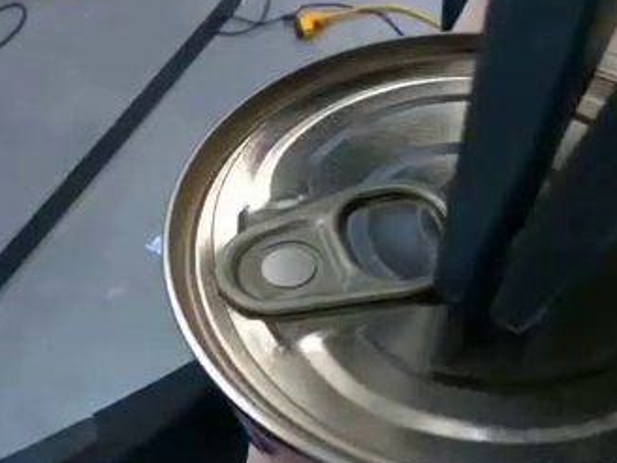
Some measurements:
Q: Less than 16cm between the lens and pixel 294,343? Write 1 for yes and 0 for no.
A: 1
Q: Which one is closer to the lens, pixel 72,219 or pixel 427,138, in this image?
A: Pixel 427,138 is closest.
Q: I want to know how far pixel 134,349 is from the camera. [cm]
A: Pixel 134,349 sits about 136.2cm away.
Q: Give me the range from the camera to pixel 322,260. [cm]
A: Somewhere near 7.6cm.
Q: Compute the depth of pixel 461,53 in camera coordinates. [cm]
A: Estimated at 10.0cm.
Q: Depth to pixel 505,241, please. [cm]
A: 6.3cm or so.
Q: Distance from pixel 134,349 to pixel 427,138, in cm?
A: 135.1cm
